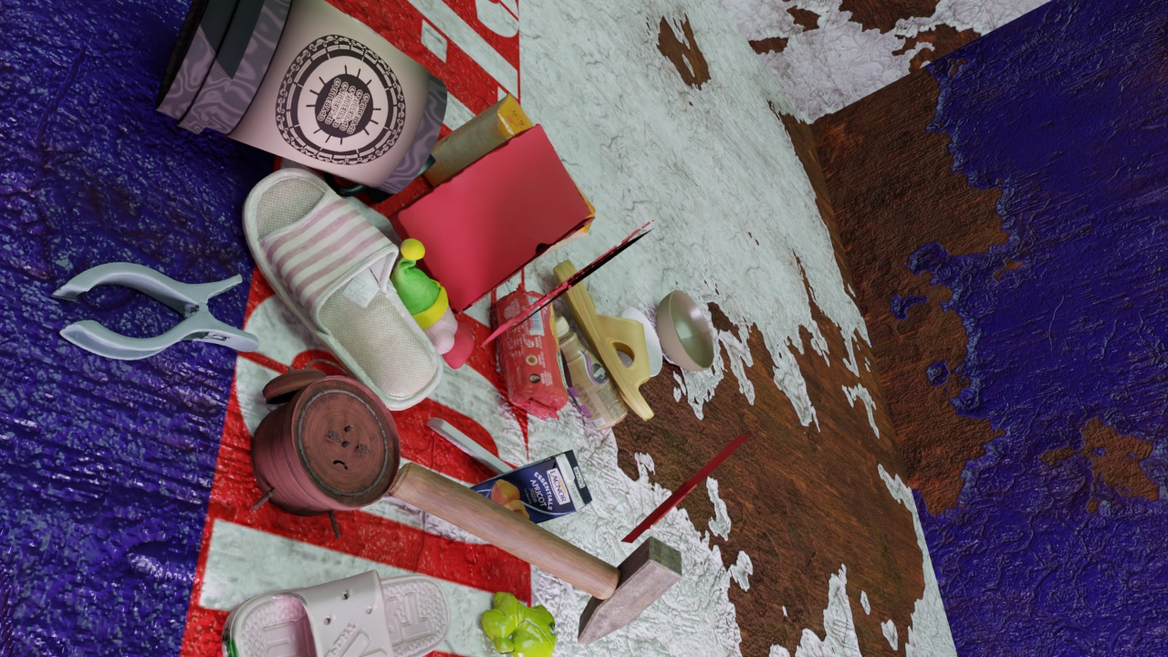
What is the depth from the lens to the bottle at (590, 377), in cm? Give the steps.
Edges: (553, 309), (618, 423)
Real size across the view ≈ 18.3 cm
Size in pixels = sqrt((618 - 553)^2 + (423 - 309)^2) = 131 px
Focal length ≈ 840 px
Distance = focal length * real size / size in pixels = 840 * 18.3 / 131 = 117.3 cm
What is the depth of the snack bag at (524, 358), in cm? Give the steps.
Edges: (522, 281), (551, 417)
Real size across the view ≈ 17.8 cm
Size in pixels = sqrt((551 - 522)^2 + (417 - 281)^2) = 139 px
Distance = focal length * real size / size in pixels = 840 * 17.8 / 139 = 107.6 cm
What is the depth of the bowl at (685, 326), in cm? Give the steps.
Edges: (673, 291), (700, 371)
Real size across the view ≈ 15.1 cm
Size in pixels = sqrt((700 - 673)^2 + (371 - 291)^2) = 84 px
Distance = focal length * real size / size in pixels = 840 * 15.1 / 84 = 151.0 cm
